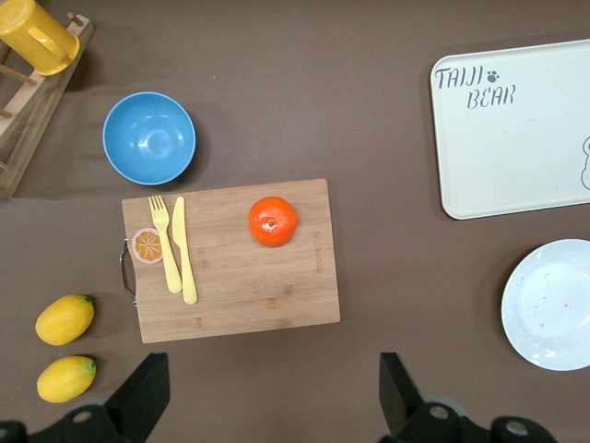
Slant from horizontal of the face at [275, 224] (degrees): 4°
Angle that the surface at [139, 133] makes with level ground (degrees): 27°
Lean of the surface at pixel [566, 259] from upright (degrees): 68°
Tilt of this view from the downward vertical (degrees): 4°
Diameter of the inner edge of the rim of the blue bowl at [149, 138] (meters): 0.124 metres
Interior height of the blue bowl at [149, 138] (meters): 0.040 metres
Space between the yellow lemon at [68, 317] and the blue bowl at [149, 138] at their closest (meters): 0.198 metres
